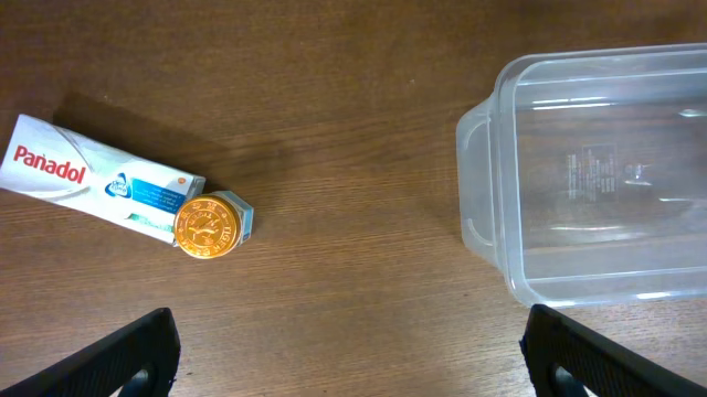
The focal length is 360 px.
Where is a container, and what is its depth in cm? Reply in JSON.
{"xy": [582, 138], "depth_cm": 28.6}
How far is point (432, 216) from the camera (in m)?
0.28
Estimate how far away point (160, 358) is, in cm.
8.7
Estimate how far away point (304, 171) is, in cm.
27.3
